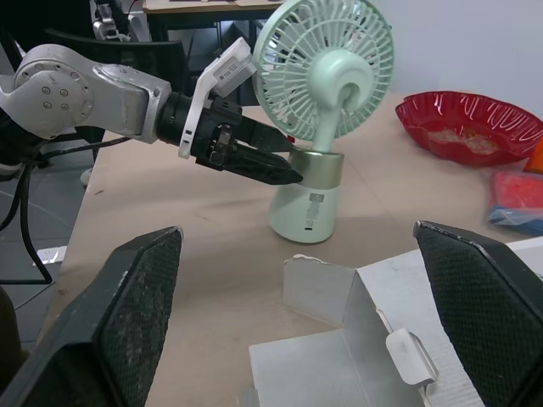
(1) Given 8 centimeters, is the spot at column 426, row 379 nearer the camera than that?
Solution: no
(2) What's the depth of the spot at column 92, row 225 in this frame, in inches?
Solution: Looks like 16.1 inches.
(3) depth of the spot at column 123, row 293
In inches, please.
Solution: Looks like 2.5 inches.
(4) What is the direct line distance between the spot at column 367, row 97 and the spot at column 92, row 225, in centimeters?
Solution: Roughly 35.0 centimeters.
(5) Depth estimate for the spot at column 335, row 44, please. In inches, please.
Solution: It's roughly 11.8 inches from the lens.
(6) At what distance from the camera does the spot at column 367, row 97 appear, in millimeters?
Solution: Estimated at 315 millimeters.
